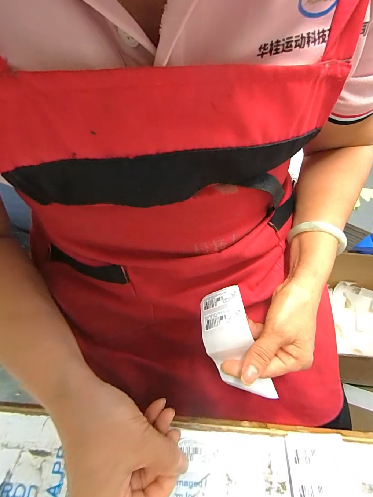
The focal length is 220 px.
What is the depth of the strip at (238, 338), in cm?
24.7
